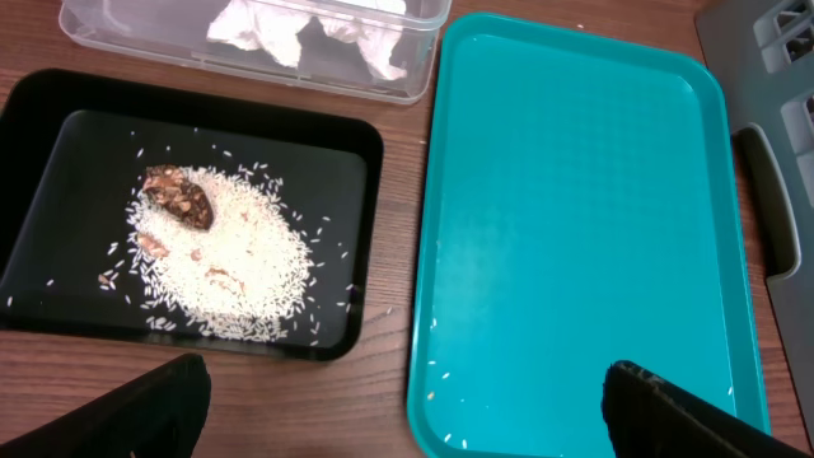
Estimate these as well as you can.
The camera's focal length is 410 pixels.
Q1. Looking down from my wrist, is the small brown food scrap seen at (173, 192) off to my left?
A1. yes

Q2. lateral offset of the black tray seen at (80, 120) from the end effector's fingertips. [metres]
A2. Close to 0.263 m left.

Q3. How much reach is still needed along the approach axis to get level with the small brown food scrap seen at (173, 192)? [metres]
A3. Still 0.213 m.

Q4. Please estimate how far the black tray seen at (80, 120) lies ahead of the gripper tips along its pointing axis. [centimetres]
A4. About 26.2 cm along the axis.

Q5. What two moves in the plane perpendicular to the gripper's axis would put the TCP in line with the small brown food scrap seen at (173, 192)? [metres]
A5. Go 0.173 m left and 0.036 m down.

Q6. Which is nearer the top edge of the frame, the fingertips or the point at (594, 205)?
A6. The point at (594, 205) is nearer the top of the frame than the fingertips.

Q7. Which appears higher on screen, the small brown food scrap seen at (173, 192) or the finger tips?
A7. The small brown food scrap seen at (173, 192) is higher in the photo.

